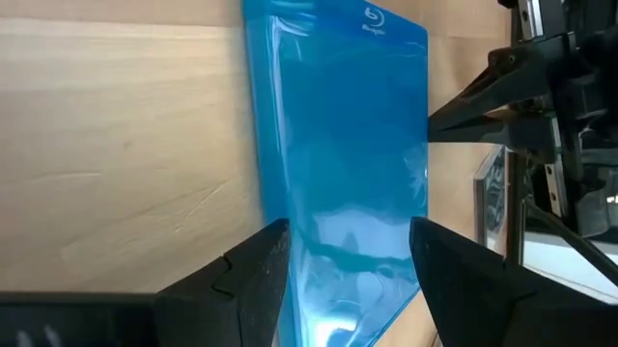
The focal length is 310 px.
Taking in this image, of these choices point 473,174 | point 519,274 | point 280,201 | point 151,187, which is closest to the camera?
point 519,274

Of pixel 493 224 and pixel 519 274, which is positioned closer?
pixel 519 274

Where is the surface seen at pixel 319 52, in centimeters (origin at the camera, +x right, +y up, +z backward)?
(0.3, 5.3, -13.3)

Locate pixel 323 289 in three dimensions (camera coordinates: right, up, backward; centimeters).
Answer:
(0.6, -5.3, -14.6)

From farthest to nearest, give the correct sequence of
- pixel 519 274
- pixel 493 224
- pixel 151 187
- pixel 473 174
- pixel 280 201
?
pixel 493 224
pixel 473 174
pixel 280 201
pixel 151 187
pixel 519 274

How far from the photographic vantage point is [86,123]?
7.5 cm

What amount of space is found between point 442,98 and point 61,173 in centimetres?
28.1

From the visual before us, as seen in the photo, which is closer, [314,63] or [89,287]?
[89,287]

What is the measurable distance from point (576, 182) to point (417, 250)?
17.9 centimetres

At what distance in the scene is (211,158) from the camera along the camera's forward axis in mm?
103

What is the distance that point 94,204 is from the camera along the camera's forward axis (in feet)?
0.25

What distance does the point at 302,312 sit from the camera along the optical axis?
0.443 ft

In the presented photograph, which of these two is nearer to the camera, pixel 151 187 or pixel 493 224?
pixel 151 187

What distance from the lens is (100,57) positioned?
77 millimetres

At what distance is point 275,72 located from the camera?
0.11 metres

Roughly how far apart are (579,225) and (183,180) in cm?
25.0

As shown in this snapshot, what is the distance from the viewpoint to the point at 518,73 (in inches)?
7.26

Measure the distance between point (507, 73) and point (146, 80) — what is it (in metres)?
0.20

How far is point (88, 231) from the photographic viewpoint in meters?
0.08

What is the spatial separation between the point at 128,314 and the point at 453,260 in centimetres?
6.8

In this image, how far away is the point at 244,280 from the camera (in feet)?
0.21

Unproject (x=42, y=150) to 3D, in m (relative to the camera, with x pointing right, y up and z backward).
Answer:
(-0.060, 0.006, -0.069)

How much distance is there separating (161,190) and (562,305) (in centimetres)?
9.4
